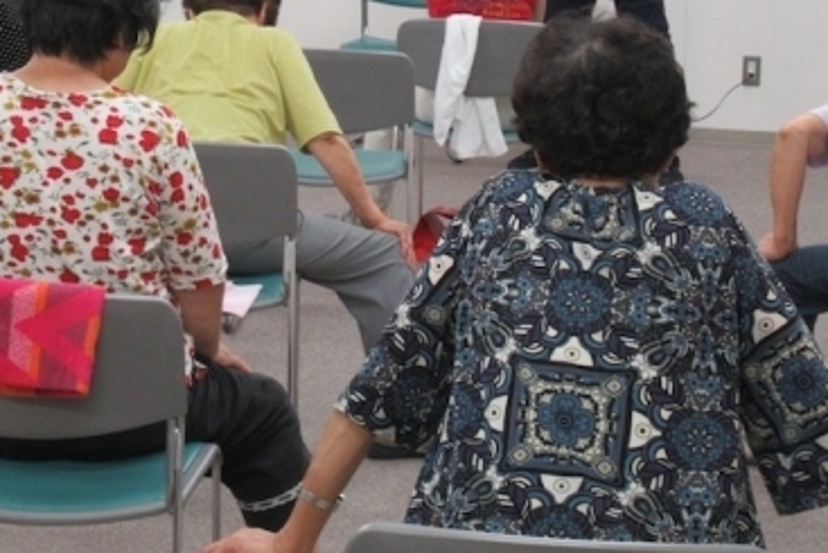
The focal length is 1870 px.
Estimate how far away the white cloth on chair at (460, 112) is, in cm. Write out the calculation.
Edges: (446, 18), (475, 159)
Real span ~ 39.5 cm
Span in the image = sqrt((475 - 446)**2 + (159 - 18)**2) = 144 px
Distance from the camera = focal length * real span / span in the image = 1870 * 39.5 / 144 = 513.0 cm
